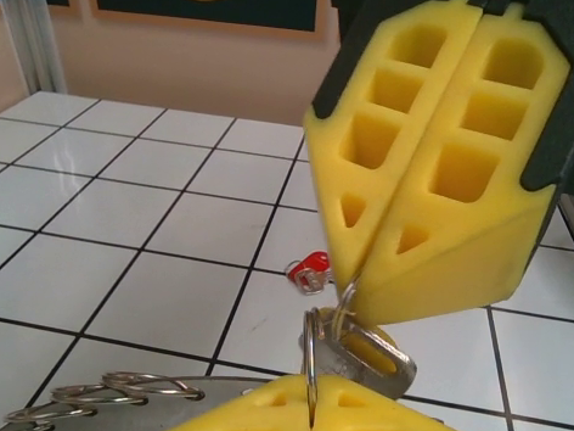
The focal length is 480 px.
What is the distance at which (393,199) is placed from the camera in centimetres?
8.9

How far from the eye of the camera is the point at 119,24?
0.692m

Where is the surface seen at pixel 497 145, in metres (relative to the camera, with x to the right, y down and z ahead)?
(0.038, -0.013, 0.085)

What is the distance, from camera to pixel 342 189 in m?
0.092

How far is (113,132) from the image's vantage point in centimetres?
61.5

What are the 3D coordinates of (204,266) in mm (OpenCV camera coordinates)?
(-70, 43, 415)

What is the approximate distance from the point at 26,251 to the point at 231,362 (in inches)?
8.57

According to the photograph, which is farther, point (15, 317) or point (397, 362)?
point (15, 317)

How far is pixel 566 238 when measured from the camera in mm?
470

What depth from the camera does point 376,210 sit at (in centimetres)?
8.9

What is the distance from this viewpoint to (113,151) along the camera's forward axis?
1.880ft

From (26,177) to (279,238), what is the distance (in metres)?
0.284

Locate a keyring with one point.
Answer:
[84,395]

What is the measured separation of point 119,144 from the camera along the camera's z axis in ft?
1.929

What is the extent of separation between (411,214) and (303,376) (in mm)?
36

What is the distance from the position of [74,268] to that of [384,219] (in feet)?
1.230

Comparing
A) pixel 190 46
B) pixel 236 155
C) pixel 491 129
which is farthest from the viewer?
pixel 190 46

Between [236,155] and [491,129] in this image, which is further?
[236,155]
